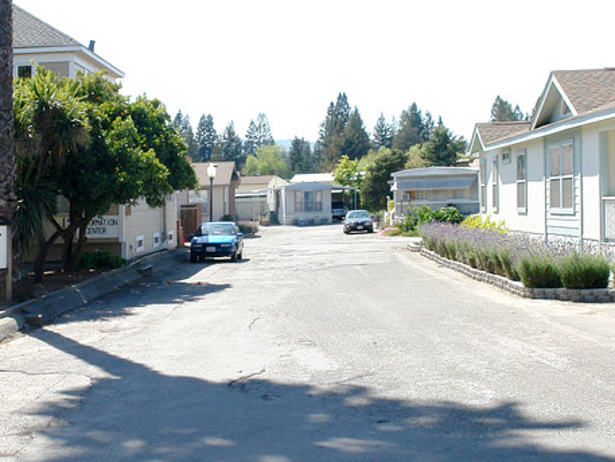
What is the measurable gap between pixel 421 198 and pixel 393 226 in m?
4.15

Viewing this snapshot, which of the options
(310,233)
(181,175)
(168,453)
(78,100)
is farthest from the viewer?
(310,233)

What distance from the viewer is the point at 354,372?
35.0ft

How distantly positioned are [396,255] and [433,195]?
25.0 m

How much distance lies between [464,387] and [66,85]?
16574 millimetres

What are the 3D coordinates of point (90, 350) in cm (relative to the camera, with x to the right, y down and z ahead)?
(-297, 162, 1281)

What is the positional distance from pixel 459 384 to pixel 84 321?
27.1 feet

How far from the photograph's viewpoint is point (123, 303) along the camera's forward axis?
1904cm

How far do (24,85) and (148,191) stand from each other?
4465 millimetres

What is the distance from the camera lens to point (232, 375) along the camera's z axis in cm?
1069

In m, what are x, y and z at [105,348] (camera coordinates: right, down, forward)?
(-2.81, 1.61, 13.02)

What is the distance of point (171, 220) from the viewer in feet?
125

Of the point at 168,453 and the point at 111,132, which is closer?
the point at 168,453

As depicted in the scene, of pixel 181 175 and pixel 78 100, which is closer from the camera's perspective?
pixel 78 100

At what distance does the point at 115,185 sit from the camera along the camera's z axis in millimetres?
21960

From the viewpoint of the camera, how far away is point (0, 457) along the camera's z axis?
7442 mm

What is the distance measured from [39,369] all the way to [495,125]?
26.1 meters

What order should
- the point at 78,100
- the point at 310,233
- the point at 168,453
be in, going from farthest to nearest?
the point at 310,233, the point at 78,100, the point at 168,453

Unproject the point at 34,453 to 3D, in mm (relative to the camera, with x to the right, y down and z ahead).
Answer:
(-2189, 1764, 7536)

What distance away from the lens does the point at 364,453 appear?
7177mm

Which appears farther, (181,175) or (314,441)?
(181,175)

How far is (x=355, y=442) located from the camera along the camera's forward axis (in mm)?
7512

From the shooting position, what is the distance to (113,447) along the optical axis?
7.64 metres
